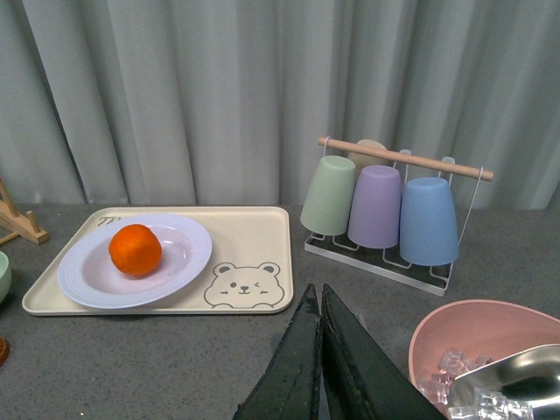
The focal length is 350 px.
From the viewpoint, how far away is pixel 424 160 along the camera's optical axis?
1.638 feet

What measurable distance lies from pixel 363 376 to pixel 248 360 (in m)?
0.383

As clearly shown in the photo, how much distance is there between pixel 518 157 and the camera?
0.701m

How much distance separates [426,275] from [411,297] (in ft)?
0.173

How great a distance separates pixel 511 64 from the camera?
1.992 feet

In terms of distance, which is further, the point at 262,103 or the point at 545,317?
the point at 262,103

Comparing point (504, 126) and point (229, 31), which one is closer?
point (229, 31)

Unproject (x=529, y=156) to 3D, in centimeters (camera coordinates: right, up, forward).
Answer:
(50.7, 11.8, 70.2)

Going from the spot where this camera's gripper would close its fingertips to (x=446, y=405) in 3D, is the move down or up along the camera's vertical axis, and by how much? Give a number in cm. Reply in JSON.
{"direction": "down", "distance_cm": 15.9}

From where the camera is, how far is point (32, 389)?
0.386 metres

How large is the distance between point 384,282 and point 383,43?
40.2 cm

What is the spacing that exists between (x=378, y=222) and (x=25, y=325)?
503 mm

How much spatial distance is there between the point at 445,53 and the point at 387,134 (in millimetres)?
164

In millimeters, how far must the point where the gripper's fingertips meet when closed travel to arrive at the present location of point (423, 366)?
321

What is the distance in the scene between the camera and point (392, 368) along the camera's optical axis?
68mm

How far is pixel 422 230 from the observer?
0.467 metres

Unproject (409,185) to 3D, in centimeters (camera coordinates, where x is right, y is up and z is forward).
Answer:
(17.6, 3.9, 47.4)

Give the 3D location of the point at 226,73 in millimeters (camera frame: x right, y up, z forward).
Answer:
(-93, 242, 594)

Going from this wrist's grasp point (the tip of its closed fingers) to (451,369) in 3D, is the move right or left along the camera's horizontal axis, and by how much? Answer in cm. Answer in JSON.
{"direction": "right", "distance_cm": 17.1}

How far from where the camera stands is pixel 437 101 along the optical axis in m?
0.636

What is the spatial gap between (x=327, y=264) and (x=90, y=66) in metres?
0.531

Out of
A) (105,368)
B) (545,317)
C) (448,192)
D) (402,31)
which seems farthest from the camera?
(402,31)

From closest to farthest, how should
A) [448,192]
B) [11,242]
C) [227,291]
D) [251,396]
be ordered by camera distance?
[251,396] → [448,192] → [227,291] → [11,242]

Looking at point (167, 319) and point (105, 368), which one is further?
point (167, 319)

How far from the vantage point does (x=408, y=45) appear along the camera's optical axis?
1.992 ft

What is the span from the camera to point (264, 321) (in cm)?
47.2

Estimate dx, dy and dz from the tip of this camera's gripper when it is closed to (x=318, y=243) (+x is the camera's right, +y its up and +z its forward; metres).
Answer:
(0.060, -0.029, 0.513)
